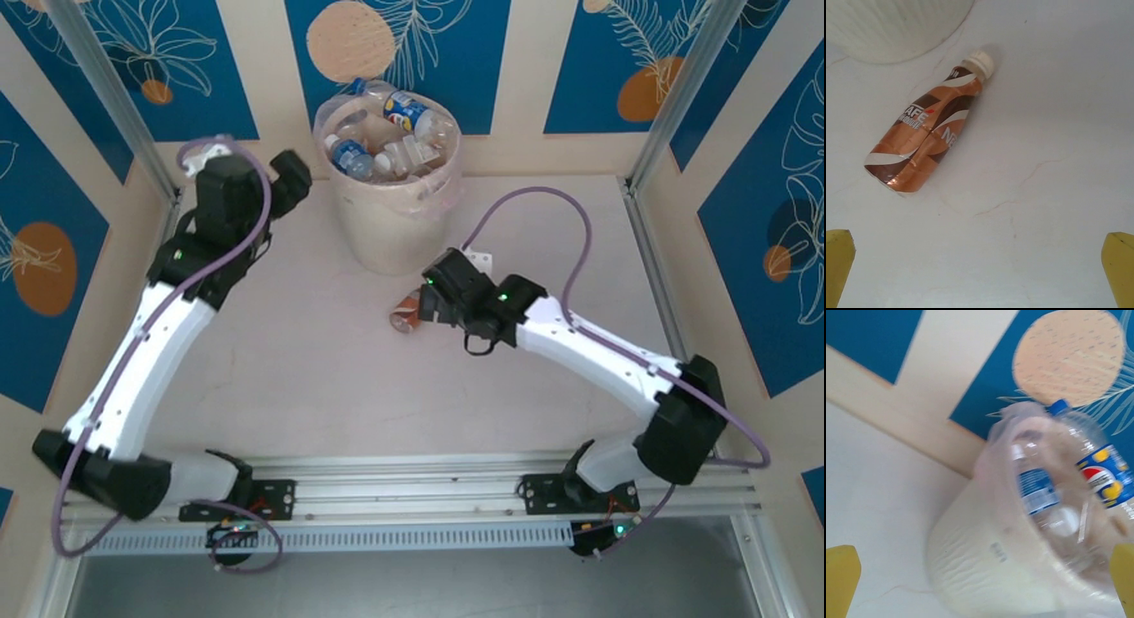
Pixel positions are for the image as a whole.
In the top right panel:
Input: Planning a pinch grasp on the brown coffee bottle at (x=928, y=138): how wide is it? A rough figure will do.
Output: About 5 centimeters
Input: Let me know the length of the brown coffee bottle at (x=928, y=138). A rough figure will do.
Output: About 16 centimeters
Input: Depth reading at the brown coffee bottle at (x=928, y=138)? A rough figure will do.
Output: About 23 centimeters
